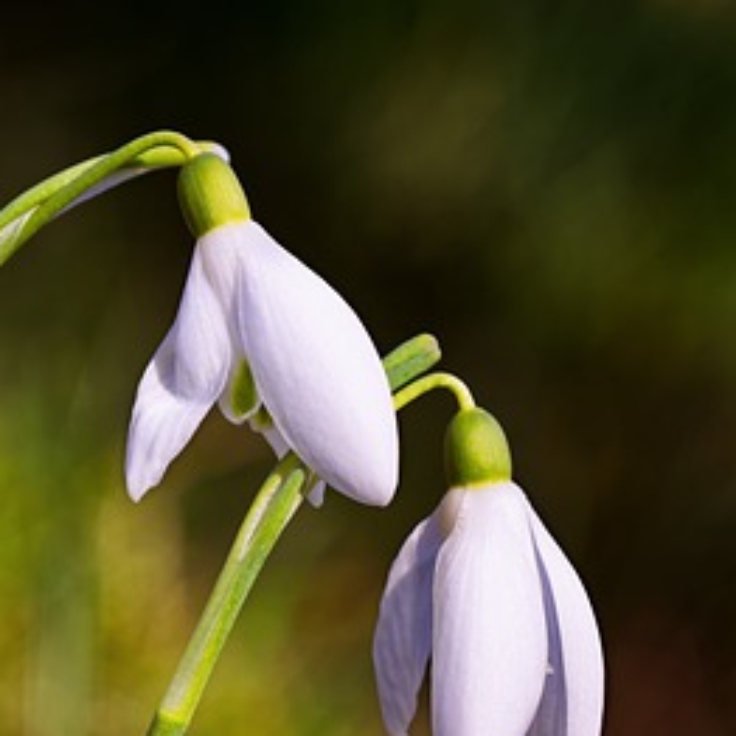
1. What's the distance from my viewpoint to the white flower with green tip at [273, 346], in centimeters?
Its depth is about 22.7 cm.
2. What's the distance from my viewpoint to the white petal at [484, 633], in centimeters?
Its depth is about 22.8 cm.
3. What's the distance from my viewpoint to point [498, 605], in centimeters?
Its depth is about 22.9 cm.
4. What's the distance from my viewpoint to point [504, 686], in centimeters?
Its depth is about 22.8 cm.
